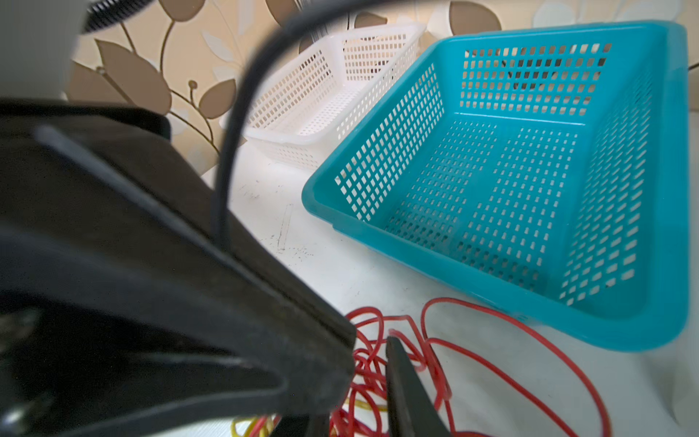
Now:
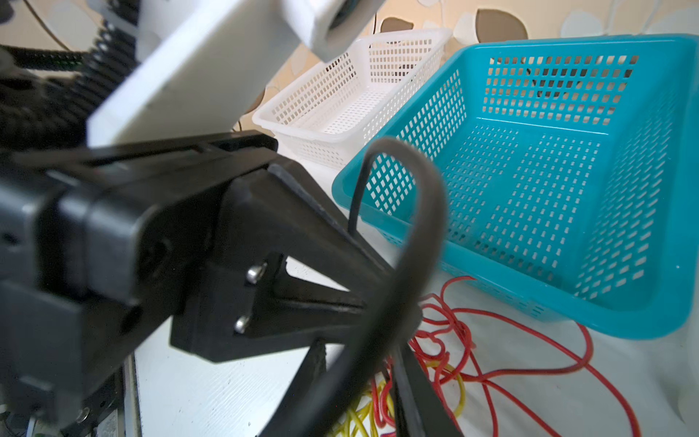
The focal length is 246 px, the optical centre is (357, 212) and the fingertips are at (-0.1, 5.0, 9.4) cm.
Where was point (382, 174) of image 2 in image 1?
[358, 176]
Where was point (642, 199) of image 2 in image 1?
[625, 191]
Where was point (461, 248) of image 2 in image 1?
[440, 255]
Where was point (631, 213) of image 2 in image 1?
[614, 206]
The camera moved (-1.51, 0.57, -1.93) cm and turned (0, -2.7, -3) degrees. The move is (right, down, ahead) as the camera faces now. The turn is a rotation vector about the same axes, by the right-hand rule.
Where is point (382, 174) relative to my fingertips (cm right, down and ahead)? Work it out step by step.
Same point in image 1: (358, 176)
Lens distortion: small
With the camera's turn undone = (358, 176) rotated by (0, 2.7, 3) degrees = (371, 176)
Disparity in x = 371 - 382 = -11 px
Pixels from centre = 371 - 357 = 14 px
Depth = (focal length × move right - pixels from centre × move ahead) / disparity = (246 × (-1.51) - 14 × (-1.93)) / (-11) = (-371.46 - (-27.02)) / (-11) = -344.44 / (-11) = 31.3 cm
Right of the camera ≈ 3.2 cm
Down from the camera ≈ -4.5 cm
From the fingertips = (right, down, depth) - fingertips = (3.2, -4.5, 31.3) - (-0.1, 5.0, 9.4) = (3.3, -9.5, 21.9) cm
Is that point where the fingertips would close? no
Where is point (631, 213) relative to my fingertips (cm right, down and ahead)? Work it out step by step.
Same point in image 1: (614, 206)
Lens distortion: small
With the camera's turn undone = (614, 206) rotated by (0, 2.7, 3) degrees = (639, 220)
Disparity in x = 639 - 631 = 8 px, too small to triangulate
Depth by eye ≈ 20.1 cm
Right of the camera = (x - centre x) × depth / focal length = (631 - 357) × 20.1 / 246 = 22.4 cm
Down from the camera = (y - centre y) × depth / focal length = (213 - 212) × 20.1 / 246 = 0.1 cm
From the fingertips = (right, down, depth) - fingertips = (22.4, 0.1, 20.1) - (-0.1, 5.0, 9.4) = (22.5, -4.9, 10.7) cm
Is that point where the fingertips would close? no
